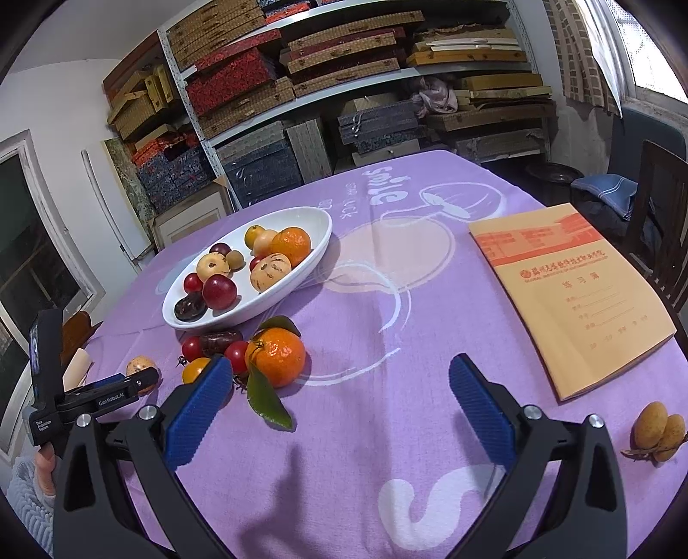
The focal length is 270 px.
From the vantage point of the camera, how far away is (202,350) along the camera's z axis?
0.220 meters

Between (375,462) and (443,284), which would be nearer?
(375,462)

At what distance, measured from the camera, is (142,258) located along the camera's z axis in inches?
52.92

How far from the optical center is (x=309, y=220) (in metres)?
0.375

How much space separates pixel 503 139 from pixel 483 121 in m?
0.161

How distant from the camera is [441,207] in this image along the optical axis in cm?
34.0

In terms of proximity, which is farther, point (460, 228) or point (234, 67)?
point (234, 67)

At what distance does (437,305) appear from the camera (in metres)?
0.208

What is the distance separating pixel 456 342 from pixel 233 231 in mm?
395

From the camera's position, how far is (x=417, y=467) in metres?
0.116

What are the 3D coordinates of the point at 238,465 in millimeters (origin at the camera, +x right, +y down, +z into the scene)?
(-72, 128, 144)

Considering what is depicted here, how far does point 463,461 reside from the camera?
109 millimetres

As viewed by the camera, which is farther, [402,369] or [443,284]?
[443,284]

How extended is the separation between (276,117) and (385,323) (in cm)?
139.2

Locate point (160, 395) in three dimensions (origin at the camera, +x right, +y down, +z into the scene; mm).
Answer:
(-194, 121, 217)

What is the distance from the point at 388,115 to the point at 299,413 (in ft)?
4.455

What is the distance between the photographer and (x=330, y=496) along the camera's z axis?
0.379ft

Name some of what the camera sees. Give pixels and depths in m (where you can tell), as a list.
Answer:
- leafy tangerine (275,357): 0.174 m
- orange notebook (568,293)
